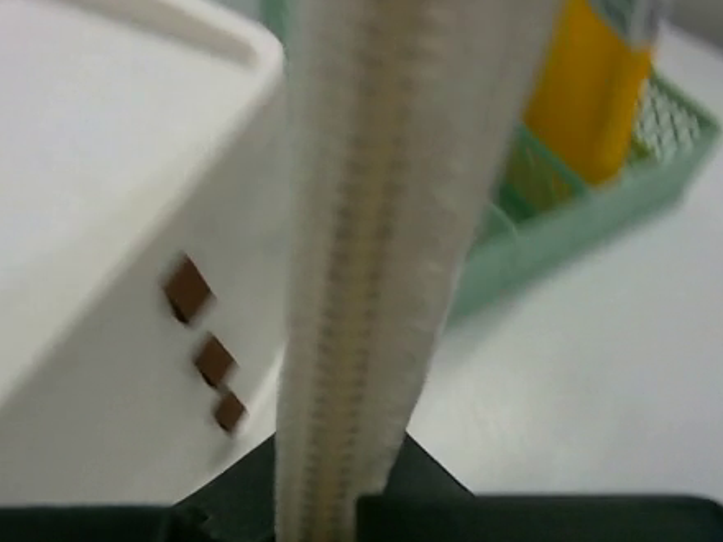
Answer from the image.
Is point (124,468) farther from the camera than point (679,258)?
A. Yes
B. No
B. No
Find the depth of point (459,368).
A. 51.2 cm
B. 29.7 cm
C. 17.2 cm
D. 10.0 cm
A. 51.2 cm
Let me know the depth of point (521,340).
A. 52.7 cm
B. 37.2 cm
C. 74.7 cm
A. 52.7 cm
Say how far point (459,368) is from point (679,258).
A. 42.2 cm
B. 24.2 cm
B. 24.2 cm
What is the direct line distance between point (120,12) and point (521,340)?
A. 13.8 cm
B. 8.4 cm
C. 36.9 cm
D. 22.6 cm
C. 36.9 cm
